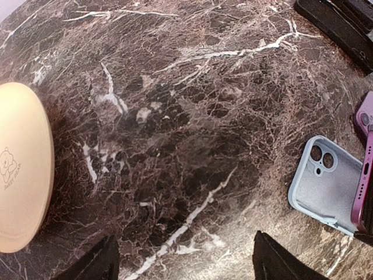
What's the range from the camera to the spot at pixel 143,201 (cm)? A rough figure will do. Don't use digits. seventeen centimetres
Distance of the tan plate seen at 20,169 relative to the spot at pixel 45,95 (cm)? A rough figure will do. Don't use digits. nine centimetres
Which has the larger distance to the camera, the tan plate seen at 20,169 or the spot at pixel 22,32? the spot at pixel 22,32
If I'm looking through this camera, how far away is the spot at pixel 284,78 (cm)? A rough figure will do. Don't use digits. nineteen centimetres
